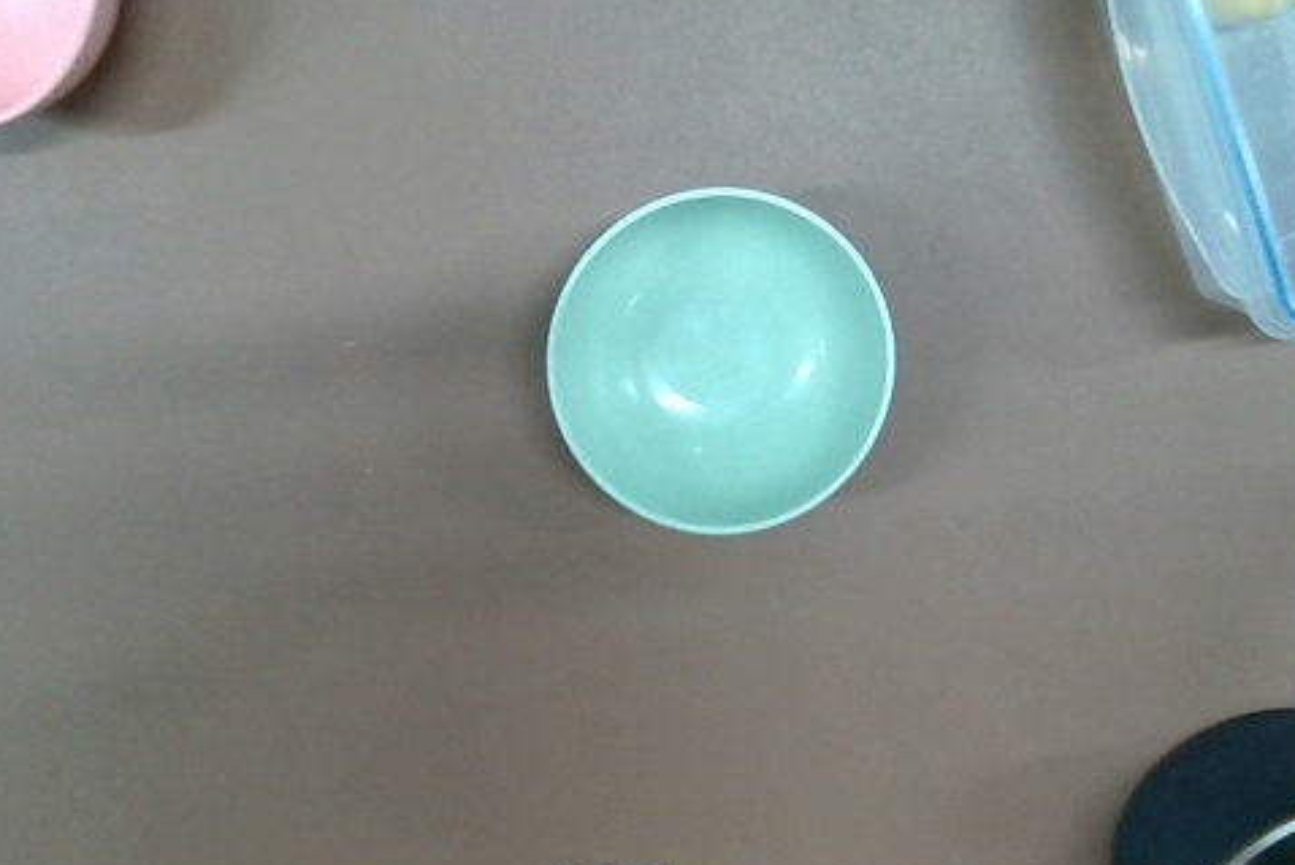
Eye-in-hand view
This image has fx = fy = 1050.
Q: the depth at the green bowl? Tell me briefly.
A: The green bowl appears at a camera distance of 44.9 cm.
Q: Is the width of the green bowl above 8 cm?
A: yes
